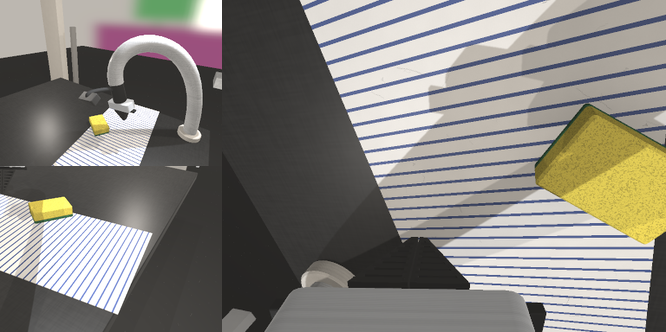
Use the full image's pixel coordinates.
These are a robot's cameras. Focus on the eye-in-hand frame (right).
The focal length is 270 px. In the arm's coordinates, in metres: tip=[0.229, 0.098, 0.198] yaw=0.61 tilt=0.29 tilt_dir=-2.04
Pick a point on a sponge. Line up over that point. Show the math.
Sponge: pixel (608, 173)
Where the gripper would land: (456, 163)
Offset right in the picture ≈ 0.113 m
Offset up in the picture ≈ 0.026 m (measured parallel to the ground, though from here the point appears below the landing spot)
Picture right, in the arm's axes = (cos(yaw), sin(yaw)) = (cos(0.61), sin(0.61)) = (0.820, 0.573)
Picture up, in the arm's axes = (-sin(yaw), cos(yaw)) = (-0.573, 0.820)
Move = offset right × picture right + offset up × picture up = 0.113 × (0.820, 0.573) + 0.026 × (-0.573, 0.820) = (0.078, 0.086) m
Goal = tip + move = (0.229, 0.098) + (0.078, 0.086) = (0.307, 0.184) m
Distance to move = √(0.078² + 0.086²) = 0.116 m
Already lined up (within 0.02 m)? 0.116 ≥ 0.02, so no
